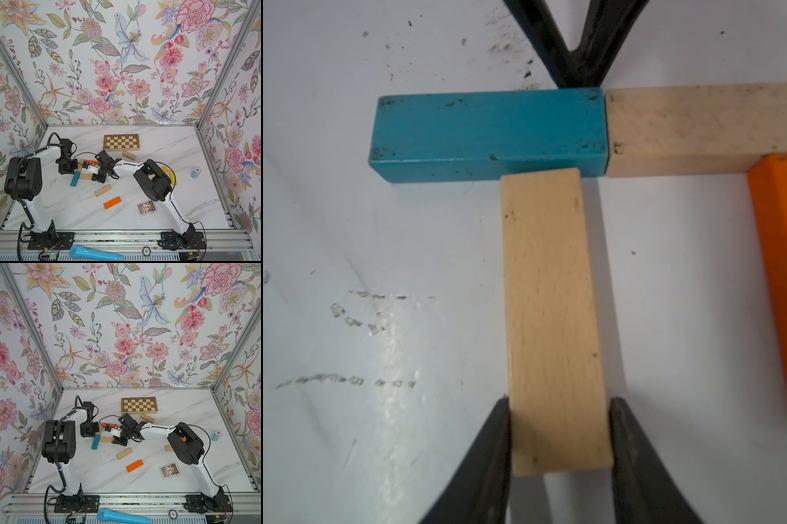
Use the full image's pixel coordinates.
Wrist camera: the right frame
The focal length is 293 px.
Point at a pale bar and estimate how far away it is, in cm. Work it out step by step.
Pixel: (553, 318)
Opposite edges: (506, 326), (597, 318)
Apparent size = √((597 - 506)² + (326 - 318)²) = 91 px
Physical size ≈ 2.9 cm
Distance = focal length × physical size / apparent size = 293 × 2.9 / 91 = 9.3 cm
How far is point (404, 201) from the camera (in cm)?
11.9
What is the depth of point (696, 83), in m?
0.133
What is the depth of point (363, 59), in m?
0.138
